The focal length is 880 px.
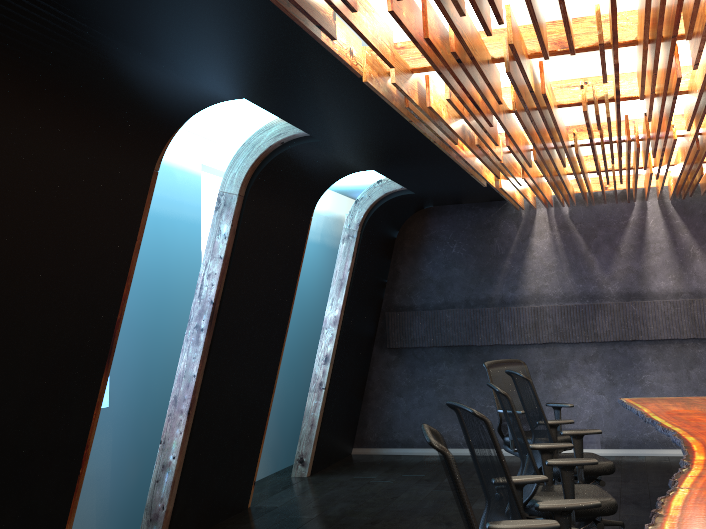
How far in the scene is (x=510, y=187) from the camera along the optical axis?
9739 millimetres

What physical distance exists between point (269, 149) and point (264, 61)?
7.36ft

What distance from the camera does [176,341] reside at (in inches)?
328

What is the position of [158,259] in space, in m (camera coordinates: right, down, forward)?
(-1.77, -0.05, 8.05)

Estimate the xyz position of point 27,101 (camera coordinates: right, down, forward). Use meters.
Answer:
(-1.62, -0.80, 4.27)

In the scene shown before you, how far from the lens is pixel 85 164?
16.1 ft

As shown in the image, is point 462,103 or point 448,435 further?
point 448,435

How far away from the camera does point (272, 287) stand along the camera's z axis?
793 cm

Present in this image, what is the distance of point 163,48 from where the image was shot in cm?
437

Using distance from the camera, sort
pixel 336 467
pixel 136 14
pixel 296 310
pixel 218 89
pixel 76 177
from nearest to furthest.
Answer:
pixel 136 14 < pixel 76 177 < pixel 218 89 < pixel 336 467 < pixel 296 310

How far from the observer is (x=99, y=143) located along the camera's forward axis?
4.96 metres

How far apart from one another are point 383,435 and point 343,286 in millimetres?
2444

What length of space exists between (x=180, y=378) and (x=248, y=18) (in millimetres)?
3694

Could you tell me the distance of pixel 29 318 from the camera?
477cm

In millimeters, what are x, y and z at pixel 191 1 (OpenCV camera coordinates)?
(-715, -1153, 3738)

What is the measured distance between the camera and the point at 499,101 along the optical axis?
5287 mm

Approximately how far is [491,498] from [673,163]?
18.7 feet

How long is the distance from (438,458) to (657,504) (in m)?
7.13

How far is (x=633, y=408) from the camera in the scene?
786 centimetres

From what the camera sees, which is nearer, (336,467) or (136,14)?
(136,14)

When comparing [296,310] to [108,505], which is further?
[296,310]

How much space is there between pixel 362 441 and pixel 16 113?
816 cm

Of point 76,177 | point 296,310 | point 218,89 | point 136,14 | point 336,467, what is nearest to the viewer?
point 136,14
